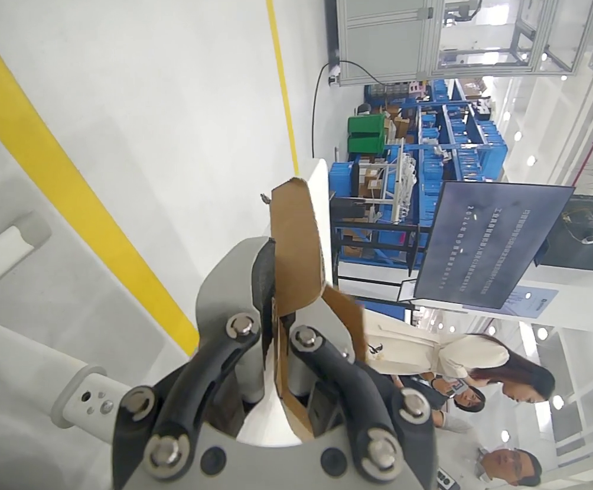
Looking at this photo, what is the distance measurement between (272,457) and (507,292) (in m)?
3.05

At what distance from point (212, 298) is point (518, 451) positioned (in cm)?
209.7

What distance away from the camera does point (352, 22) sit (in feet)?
8.21

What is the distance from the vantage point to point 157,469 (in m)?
0.05

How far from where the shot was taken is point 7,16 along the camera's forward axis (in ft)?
1.50

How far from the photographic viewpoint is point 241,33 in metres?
1.25

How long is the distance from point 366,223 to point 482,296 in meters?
1.23

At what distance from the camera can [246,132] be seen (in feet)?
4.54

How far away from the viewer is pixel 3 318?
498mm

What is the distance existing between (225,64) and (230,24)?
0.560 ft

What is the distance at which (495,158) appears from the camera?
3.69 meters

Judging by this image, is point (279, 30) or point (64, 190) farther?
point (279, 30)

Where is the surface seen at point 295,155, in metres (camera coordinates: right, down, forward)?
(-0.012, -0.648, 2.088)

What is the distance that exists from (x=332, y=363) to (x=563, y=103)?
665.6cm

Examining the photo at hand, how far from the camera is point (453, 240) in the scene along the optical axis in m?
2.30

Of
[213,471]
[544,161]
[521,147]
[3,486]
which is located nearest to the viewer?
[213,471]

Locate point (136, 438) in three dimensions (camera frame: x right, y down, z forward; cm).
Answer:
(-3.8, 4.6, 6.1)

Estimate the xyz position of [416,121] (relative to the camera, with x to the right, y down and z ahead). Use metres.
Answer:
(1.935, -1.987, 4.731)

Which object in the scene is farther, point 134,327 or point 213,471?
point 134,327

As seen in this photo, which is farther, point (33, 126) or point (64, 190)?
point (64, 190)

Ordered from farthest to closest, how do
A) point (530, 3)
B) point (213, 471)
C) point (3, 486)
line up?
point (530, 3) → point (3, 486) → point (213, 471)

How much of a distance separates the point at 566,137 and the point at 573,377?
3.77 m

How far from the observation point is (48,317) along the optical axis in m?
0.58
